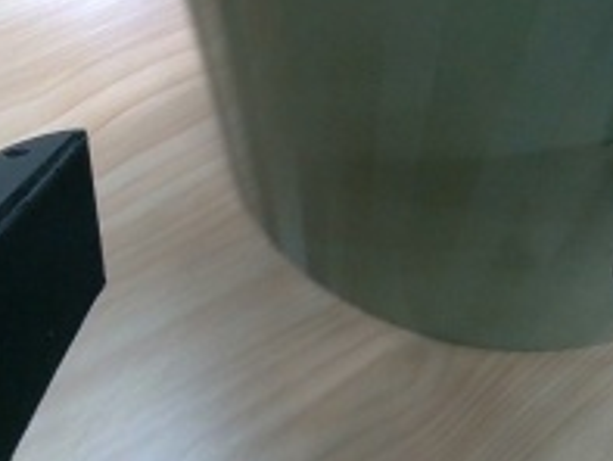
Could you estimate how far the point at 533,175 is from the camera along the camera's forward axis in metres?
0.112

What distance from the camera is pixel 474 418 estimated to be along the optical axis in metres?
0.163

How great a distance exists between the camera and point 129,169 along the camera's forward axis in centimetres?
20.6

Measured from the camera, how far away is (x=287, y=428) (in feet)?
0.532

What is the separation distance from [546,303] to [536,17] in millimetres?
79

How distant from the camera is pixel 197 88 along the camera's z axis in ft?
0.739

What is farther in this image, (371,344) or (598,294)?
(371,344)

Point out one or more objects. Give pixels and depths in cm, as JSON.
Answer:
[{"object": "green bucket", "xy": [533, 63], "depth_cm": 10.1}]

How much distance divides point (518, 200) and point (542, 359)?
62 millimetres

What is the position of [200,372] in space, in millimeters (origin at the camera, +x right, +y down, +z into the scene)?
(-26, 35, 170)

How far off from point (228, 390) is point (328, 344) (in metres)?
0.027

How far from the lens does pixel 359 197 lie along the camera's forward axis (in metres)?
0.142

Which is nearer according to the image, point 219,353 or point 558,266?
point 558,266

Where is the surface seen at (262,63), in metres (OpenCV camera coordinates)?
(-0.008, -0.032, 0.127)

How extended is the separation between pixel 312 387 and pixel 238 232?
0.050 metres

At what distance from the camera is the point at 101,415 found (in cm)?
16.4

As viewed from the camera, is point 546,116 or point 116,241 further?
point 116,241

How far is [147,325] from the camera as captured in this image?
6.97 inches
